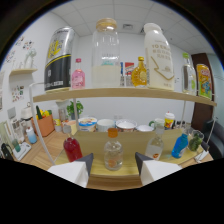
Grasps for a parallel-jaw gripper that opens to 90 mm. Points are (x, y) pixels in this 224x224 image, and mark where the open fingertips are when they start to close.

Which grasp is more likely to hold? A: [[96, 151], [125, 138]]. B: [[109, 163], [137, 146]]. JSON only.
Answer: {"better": "A", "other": "misses"}

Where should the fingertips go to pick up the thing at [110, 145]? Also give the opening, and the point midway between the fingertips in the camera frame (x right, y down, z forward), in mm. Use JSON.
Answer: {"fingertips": [[99, 146], [126, 145]], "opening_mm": 50, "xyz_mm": [2, 62, 153]}

